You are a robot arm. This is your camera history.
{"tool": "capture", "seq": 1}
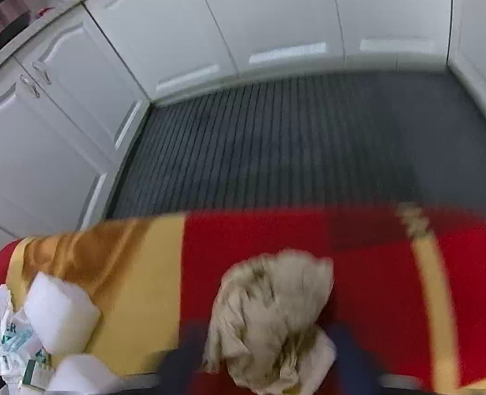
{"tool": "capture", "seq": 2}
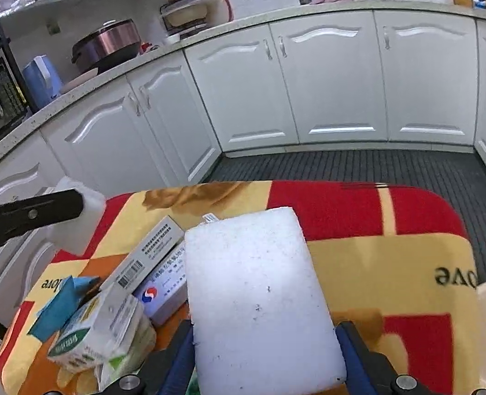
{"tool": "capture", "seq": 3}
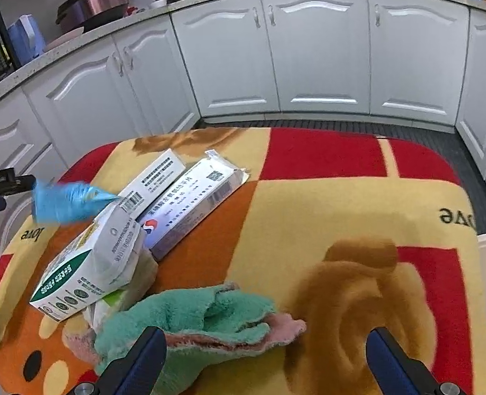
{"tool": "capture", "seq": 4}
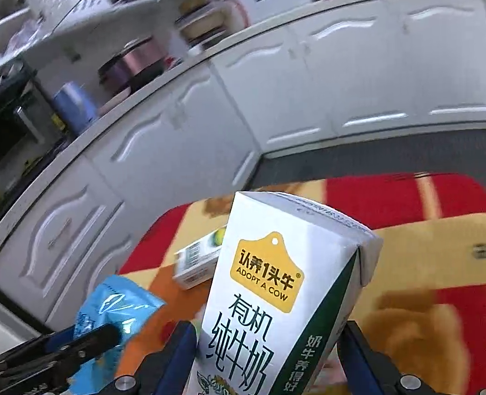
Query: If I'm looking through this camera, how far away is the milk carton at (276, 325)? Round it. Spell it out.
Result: Eight centimetres
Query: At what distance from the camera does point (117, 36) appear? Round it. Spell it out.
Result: One hundred forty centimetres
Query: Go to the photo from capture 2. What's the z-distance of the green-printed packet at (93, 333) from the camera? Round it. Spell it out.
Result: Sixteen centimetres
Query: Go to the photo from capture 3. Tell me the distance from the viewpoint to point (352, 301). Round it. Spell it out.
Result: Seventeen centimetres
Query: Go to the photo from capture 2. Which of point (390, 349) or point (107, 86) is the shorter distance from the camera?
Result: Point (390, 349)
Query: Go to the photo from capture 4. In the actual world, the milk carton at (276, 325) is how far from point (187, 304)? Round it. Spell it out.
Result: Twenty-eight centimetres
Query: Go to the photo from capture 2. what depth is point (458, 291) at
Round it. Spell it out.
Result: Seventeen centimetres
